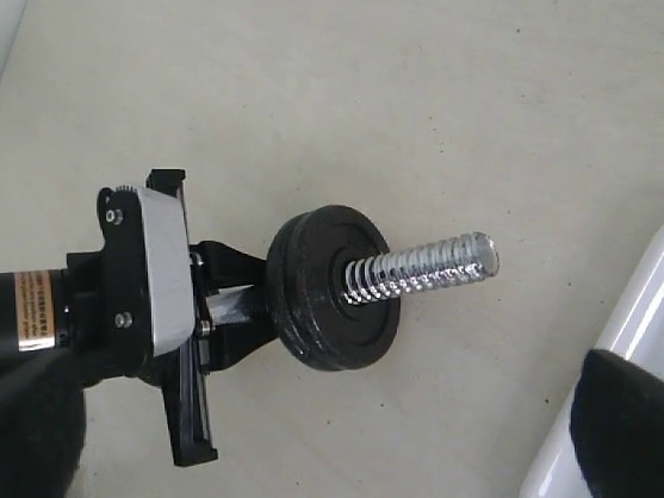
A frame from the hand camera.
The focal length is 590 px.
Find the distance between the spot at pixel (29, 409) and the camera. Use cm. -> 10.0
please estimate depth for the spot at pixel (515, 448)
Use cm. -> 31.4
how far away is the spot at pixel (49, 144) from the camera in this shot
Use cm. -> 70.6
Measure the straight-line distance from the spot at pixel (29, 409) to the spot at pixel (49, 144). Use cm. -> 68.7
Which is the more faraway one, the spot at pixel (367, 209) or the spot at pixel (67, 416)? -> spot at pixel (367, 209)
